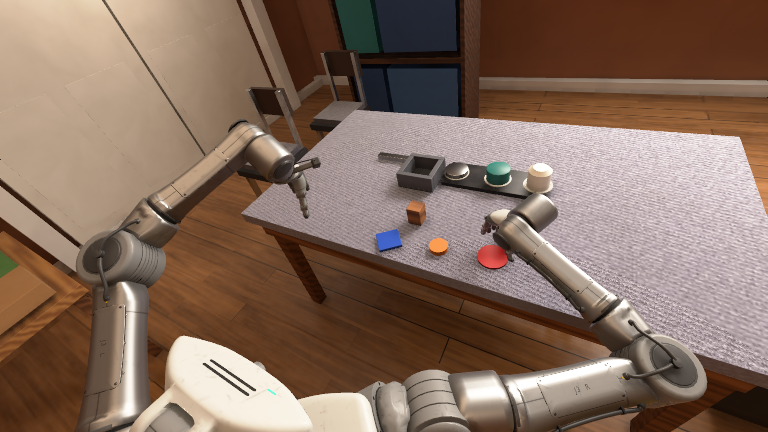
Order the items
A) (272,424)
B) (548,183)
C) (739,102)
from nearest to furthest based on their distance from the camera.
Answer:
(272,424), (548,183), (739,102)

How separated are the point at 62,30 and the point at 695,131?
456.4cm

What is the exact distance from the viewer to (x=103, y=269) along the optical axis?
0.546m

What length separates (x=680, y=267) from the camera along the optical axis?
854mm

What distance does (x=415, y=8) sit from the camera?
2.159 meters

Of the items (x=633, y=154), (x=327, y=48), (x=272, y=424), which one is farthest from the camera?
(x=327, y=48)

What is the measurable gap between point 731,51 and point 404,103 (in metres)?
2.586

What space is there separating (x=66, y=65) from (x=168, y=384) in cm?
306.4

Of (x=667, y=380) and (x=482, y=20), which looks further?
(x=482, y=20)

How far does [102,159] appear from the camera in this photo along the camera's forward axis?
8.374 feet

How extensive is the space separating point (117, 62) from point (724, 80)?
4.844 meters

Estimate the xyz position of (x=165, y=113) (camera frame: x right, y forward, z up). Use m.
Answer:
(-1.954, 2.876, 0.916)

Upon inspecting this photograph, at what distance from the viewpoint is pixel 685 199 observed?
101.2 centimetres

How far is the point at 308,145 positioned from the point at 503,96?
2.068 m

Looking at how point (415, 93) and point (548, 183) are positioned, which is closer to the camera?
point (548, 183)

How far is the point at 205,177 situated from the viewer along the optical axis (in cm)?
63.8

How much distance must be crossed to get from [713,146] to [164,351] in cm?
273.2

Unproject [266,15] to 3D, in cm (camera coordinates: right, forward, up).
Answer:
(-124.9, 342.1, 213.2)

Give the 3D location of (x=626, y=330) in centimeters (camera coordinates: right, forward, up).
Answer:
(41.8, 55.5, -19.7)

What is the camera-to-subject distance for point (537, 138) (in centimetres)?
139.0

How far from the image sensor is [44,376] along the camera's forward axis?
1861mm

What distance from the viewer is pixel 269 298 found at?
1.974m

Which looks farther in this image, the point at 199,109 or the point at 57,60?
the point at 199,109
